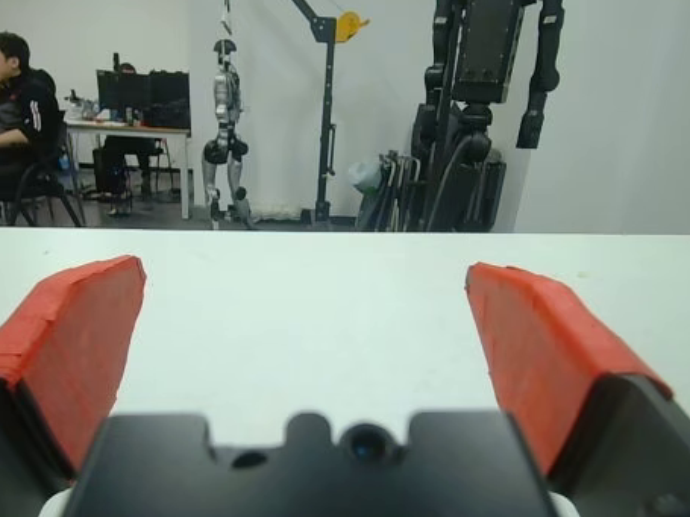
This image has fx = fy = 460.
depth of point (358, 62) 333 cm
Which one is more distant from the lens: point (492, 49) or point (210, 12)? Point (210, 12)
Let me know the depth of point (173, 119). 372 cm
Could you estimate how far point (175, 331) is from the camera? 33 cm
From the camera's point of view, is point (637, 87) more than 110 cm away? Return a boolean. True
